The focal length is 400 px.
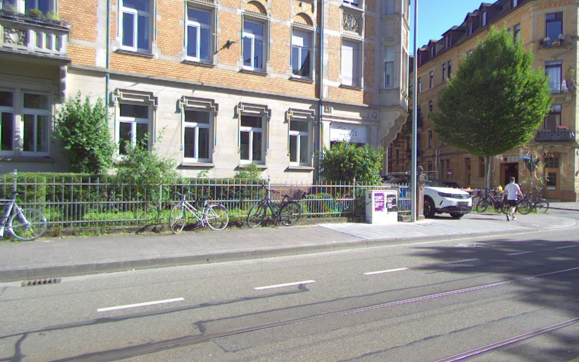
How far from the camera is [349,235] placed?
10128mm

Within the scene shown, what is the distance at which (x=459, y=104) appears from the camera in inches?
874

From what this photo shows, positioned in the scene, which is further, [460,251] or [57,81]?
[57,81]

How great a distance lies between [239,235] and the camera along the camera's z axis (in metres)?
9.50

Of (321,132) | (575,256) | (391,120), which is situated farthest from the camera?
(391,120)

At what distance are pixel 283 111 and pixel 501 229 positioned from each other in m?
10.2

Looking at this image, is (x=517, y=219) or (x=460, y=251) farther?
(x=517, y=219)

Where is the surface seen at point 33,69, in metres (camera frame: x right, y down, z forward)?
(-8.63, -3.63, 13.65)

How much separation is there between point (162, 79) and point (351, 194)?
28.3ft

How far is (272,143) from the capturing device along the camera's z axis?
18.4 m

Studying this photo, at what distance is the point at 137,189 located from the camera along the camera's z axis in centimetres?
1228

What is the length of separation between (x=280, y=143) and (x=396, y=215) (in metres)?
6.70

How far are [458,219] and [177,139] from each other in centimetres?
1104

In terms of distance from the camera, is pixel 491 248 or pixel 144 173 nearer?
pixel 491 248

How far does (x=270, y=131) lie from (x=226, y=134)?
2093mm

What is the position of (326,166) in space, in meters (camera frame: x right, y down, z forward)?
(1.48, -0.55, 16.00)

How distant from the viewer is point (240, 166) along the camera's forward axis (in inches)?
690

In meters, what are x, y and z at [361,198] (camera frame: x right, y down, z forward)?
(2.41, 0.55, 13.45)

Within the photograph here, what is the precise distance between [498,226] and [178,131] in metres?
12.1

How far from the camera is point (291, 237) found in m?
9.51

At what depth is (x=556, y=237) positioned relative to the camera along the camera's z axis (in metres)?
10.6

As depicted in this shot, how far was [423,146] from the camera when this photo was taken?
5029 cm

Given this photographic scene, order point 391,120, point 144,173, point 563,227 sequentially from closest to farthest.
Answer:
1. point 144,173
2. point 563,227
3. point 391,120
